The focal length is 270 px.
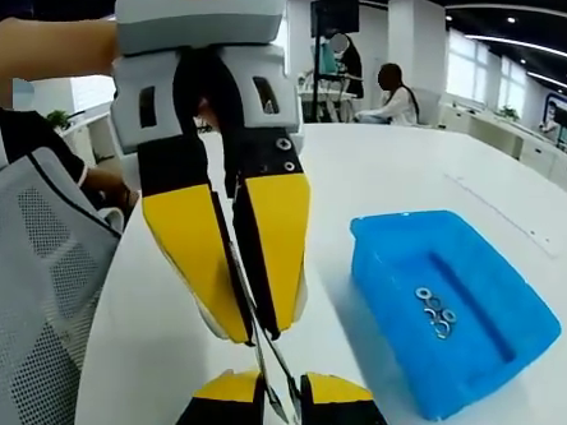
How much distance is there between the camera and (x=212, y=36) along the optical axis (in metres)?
0.11

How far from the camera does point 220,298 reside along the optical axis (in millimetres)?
70

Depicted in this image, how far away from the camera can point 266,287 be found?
0.08 meters

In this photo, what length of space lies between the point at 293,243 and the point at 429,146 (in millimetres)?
767

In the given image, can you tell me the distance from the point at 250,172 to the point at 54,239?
10.53 inches

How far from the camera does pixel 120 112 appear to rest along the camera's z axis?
84mm

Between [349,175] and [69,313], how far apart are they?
1.464ft

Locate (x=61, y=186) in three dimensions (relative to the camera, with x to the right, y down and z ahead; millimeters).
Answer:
(-251, -41, 232)

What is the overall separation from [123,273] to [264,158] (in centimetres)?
23.4

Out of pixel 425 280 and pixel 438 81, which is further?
pixel 438 81

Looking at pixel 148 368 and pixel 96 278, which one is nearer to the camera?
pixel 148 368

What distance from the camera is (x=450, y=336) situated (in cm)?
16.8

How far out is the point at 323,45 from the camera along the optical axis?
5.662 ft

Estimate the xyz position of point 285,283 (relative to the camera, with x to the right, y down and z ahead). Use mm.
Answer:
(1, 20, 76)

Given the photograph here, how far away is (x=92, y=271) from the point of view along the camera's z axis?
0.25 metres

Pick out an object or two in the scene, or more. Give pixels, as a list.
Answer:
- tweezers (264, 363)

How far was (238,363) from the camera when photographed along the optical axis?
16.2 cm

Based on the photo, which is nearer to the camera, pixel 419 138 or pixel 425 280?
pixel 425 280
